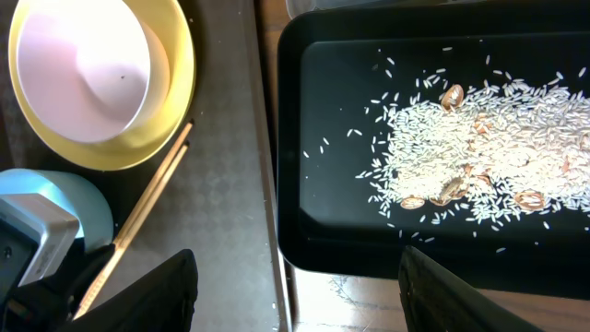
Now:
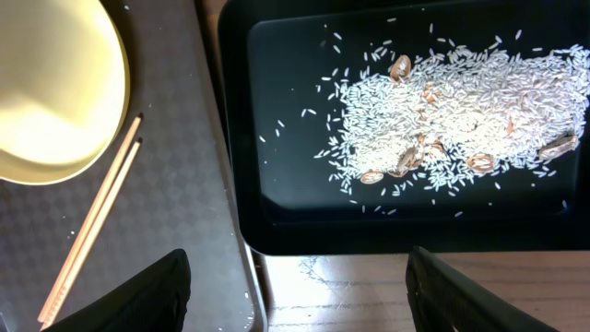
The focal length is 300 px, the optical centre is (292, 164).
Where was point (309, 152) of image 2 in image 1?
[351, 172]
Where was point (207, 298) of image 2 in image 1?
[235, 304]
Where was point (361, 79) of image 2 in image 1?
[411, 105]
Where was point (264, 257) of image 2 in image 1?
[294, 270]
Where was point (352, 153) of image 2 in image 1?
[395, 177]
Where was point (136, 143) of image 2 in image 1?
[184, 147]
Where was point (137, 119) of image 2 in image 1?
[189, 124]
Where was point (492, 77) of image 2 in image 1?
[550, 114]
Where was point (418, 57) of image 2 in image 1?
[471, 88]
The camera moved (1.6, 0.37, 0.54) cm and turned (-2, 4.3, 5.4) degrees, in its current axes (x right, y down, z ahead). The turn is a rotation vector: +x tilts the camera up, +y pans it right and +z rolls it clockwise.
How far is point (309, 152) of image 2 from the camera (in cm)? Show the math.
In image 1: (351, 172)
Lens distortion: small
Without the rotation = (351, 172) rotated by (2, -4.3, -5.4) degrees = (328, 157)
Disparity in x = 328 - 309 = 19 px
Pixels from centre = 328 - 292 = 36 px
Depth = (focal length * move right - pixels from centre * move ahead) / disparity = (300 * 1.6 - 36 * 0.54) / 19 = (480 - 19.44) / 19 = 460.56 / 19 = 24.2 cm
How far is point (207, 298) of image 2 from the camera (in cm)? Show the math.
In image 1: (235, 304)
Lens distortion: small
Without the rotation = (235, 304) rotated by (2, -4.3, -5.4) degrees = (225, 299)
Disparity in x = 225 - 207 = 18 px
Pixels from centre = 225 - 292 = -67 px
Depth = (focal length * move right - pixels from centre * move ahead) / disparity = (300 * 1.6 - (-67) * 0.54) / 18 = (480 - (-36.18)) / 18 = 516.18 / 18 = 28.7 cm
